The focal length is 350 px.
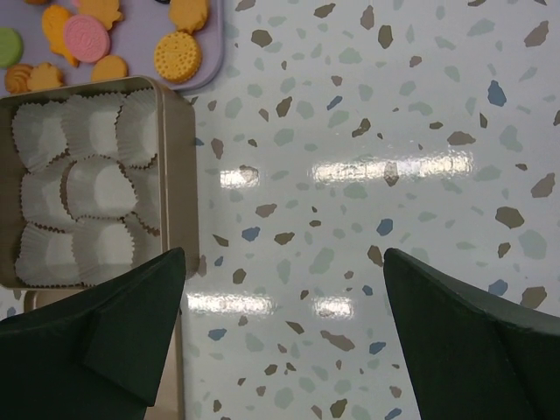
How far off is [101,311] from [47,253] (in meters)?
0.348

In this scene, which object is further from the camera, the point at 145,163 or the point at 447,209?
the point at 145,163

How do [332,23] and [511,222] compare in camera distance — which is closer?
[511,222]

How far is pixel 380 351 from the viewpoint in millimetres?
295

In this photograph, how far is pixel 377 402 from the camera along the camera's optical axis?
29.5cm

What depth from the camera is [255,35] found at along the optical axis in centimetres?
32.2

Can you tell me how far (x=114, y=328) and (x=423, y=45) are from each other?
30.8 centimetres

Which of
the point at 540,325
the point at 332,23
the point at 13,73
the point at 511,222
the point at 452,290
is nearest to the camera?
the point at 540,325

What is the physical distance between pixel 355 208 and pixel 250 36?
190 mm

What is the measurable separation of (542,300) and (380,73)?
0.740ft

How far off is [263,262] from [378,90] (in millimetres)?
183

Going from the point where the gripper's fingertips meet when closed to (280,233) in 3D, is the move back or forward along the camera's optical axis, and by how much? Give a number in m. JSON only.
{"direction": "forward", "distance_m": 0.167}

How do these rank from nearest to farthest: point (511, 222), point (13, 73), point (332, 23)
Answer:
point (511, 222)
point (332, 23)
point (13, 73)

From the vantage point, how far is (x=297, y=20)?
31.3cm

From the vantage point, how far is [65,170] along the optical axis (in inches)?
13.37

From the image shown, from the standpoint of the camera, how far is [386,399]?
0.293 metres

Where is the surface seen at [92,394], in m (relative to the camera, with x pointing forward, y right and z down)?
(0.079, -0.045, 0.041)

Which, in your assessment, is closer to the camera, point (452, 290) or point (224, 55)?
point (452, 290)

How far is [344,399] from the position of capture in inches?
11.88

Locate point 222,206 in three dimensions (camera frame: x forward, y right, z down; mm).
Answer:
(329, -61, -8)

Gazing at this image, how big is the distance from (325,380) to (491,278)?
16.4 centimetres

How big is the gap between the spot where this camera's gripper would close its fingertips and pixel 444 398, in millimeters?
79

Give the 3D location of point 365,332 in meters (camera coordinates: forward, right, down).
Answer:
(0.298, 0.068, 0.101)

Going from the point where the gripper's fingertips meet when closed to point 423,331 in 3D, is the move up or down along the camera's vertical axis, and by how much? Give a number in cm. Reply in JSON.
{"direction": "down", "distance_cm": 1.8}

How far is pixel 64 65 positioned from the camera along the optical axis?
36.7 centimetres

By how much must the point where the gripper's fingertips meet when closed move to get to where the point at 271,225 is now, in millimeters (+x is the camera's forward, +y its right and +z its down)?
(168, -12, -9)

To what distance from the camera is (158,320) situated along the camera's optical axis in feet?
0.388
